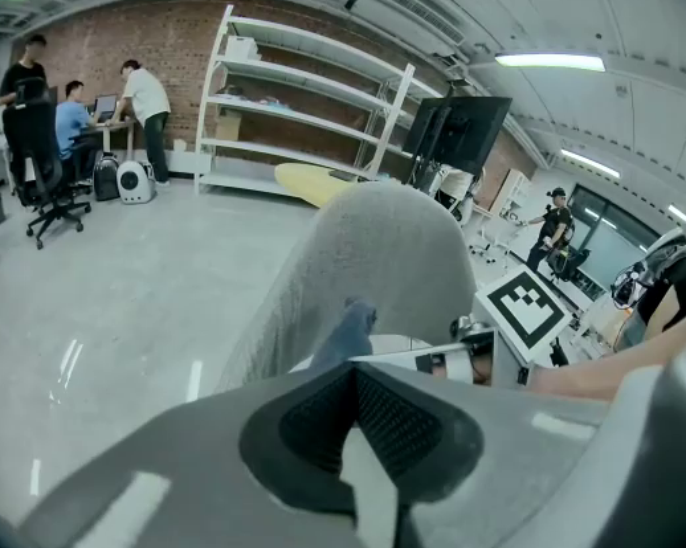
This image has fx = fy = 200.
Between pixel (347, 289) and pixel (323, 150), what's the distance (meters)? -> 2.674 m
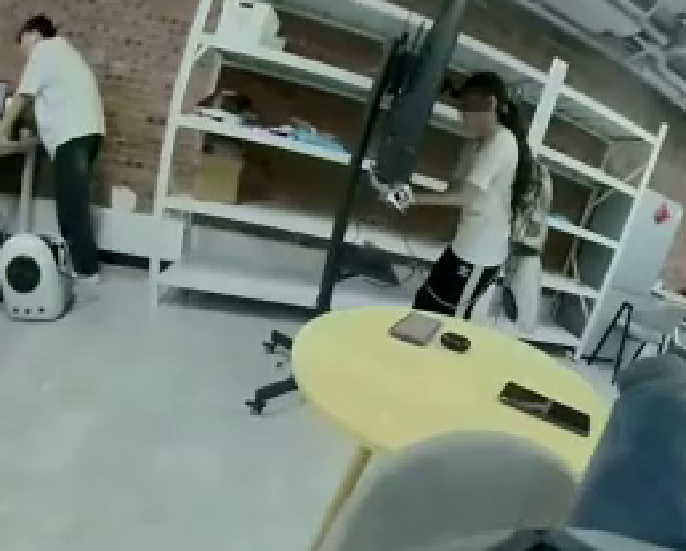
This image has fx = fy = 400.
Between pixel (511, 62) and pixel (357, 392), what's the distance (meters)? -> 2.223 m
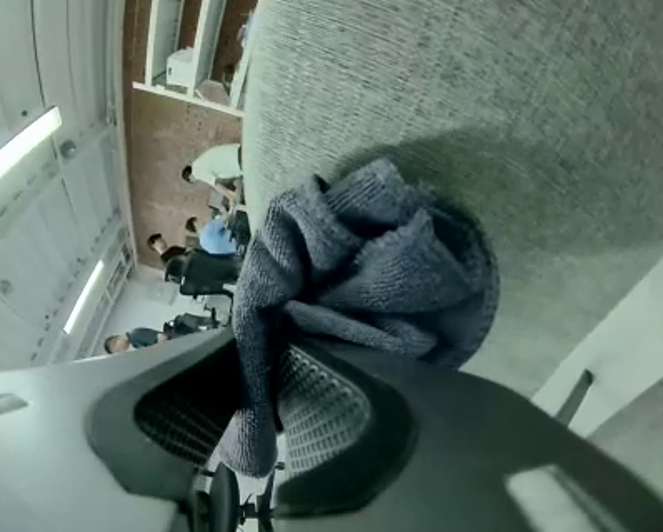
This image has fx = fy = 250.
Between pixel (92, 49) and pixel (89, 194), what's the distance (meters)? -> 2.001 m
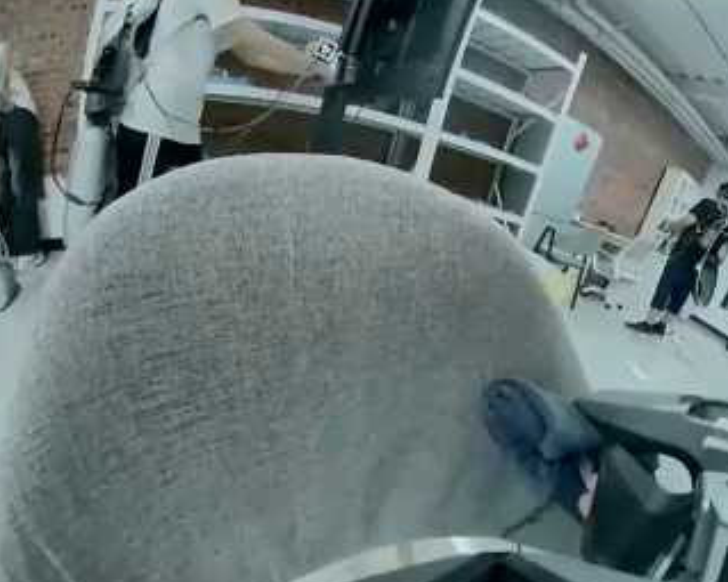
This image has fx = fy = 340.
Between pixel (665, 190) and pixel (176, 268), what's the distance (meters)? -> 5.006 m
